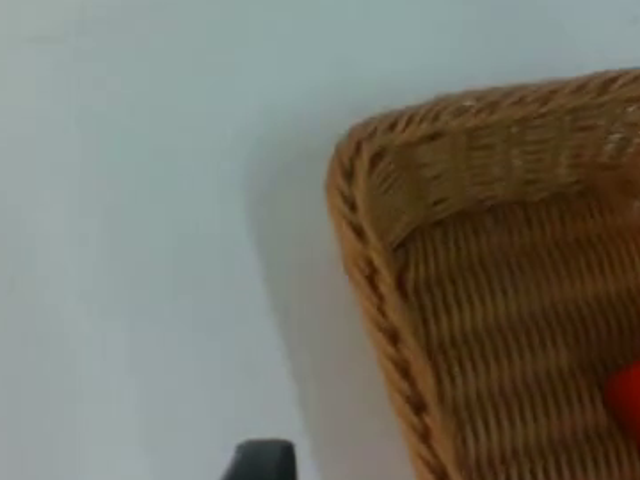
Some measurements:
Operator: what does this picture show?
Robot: a view looking down at part of a brown wicker basket on a white surface, with a bit of something red at the right edge and a dark tip at the bottom.
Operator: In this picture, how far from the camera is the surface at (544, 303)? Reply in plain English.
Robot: Approximately 48.9 centimetres.
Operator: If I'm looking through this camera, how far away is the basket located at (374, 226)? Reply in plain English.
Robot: It's 45.4 centimetres away.
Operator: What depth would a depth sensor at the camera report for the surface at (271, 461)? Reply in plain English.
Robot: It's about 14.2 centimetres away.
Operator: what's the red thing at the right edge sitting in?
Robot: the red thing is in the brown woven basket.
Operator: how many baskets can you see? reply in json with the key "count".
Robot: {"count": 1}
